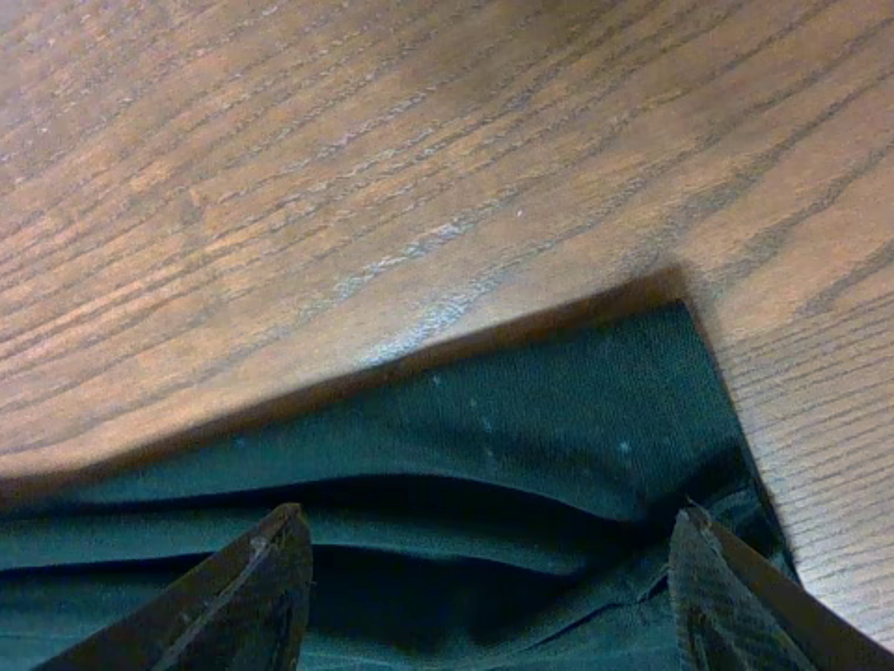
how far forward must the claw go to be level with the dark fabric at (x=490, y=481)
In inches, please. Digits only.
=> 4
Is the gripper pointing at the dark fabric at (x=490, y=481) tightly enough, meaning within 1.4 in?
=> No.
